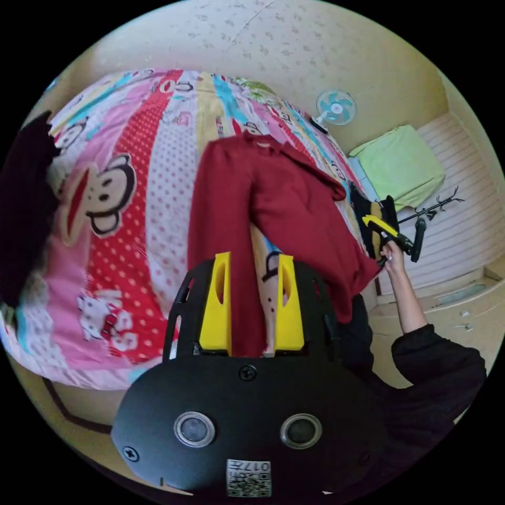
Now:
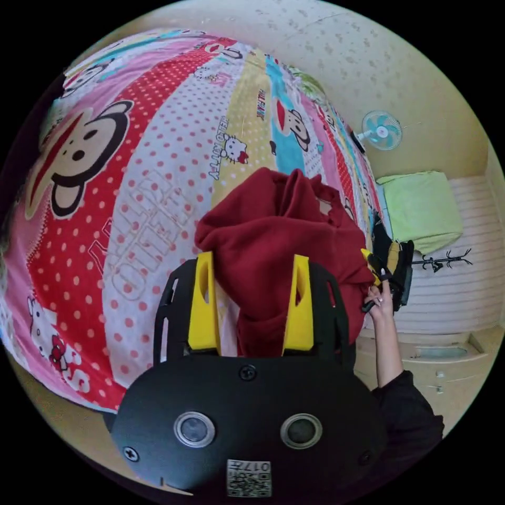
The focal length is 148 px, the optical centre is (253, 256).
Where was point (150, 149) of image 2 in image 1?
[157, 184]
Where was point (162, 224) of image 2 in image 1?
[178, 225]
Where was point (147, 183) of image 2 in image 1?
[162, 205]
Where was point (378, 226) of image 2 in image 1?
[354, 194]
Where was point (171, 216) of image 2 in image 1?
[183, 221]
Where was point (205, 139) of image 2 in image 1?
[189, 170]
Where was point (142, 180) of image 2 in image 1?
[159, 204]
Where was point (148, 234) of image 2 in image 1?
[172, 233]
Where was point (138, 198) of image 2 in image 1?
[160, 214]
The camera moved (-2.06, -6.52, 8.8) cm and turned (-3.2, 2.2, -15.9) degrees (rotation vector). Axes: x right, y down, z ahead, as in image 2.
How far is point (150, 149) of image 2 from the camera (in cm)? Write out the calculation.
Match in image 1: (157, 184)
Lens distortion: too large to triangulate
Estimated depth: about 12.6 cm
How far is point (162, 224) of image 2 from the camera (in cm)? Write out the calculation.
Match in image 1: (178, 225)
Lens distortion: too large to triangulate
Estimated depth: about 13.4 cm
